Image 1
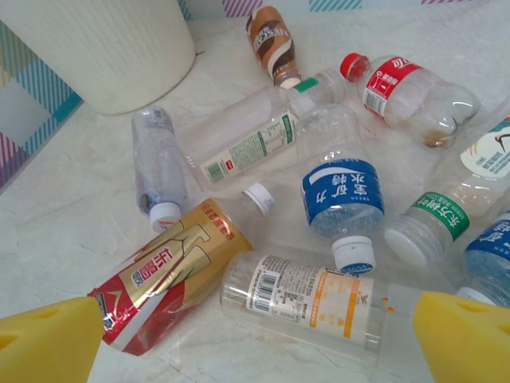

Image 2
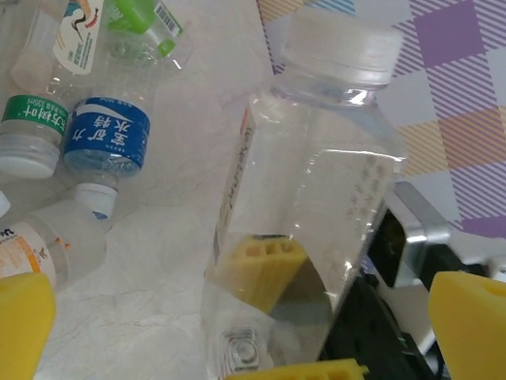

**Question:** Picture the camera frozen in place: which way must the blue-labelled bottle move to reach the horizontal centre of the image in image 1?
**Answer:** Left

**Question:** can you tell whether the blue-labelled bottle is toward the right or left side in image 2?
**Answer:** Left

